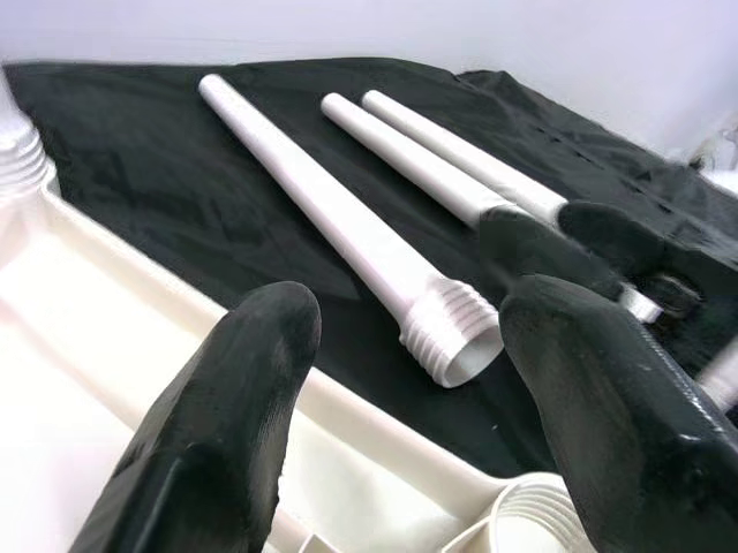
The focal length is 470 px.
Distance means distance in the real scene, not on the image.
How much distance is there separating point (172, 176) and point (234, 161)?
0.177 feet

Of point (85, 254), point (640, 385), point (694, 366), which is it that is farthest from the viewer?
point (85, 254)

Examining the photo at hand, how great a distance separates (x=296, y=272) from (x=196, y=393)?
0.237 m

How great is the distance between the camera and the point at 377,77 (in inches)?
23.11

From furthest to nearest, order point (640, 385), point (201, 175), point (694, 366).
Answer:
point (201, 175)
point (694, 366)
point (640, 385)

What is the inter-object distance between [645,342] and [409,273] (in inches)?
7.46

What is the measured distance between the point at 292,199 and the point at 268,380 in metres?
0.264

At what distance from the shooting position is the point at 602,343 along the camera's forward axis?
0.067 metres

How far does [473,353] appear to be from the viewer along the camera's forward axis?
23.6cm

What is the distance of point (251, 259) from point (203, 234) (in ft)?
0.120

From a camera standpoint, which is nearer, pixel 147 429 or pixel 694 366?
pixel 147 429

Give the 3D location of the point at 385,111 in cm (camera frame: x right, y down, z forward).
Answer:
(1.3, -15.8, 46.3)

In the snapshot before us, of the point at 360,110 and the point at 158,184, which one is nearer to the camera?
the point at 158,184

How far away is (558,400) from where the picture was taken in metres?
0.078

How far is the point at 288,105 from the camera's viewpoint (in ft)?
1.599

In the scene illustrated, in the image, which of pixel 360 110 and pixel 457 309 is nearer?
pixel 457 309

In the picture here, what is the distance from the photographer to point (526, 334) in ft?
0.297

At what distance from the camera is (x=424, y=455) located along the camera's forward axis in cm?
19.4

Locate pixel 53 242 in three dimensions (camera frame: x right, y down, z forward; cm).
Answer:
(-17.3, -1.6, 25.5)

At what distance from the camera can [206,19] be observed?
448 mm

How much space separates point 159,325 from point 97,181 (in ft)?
0.465

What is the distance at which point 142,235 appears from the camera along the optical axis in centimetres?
29.0

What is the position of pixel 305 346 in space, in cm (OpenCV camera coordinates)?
(-1.3, 1.4, 9.2)
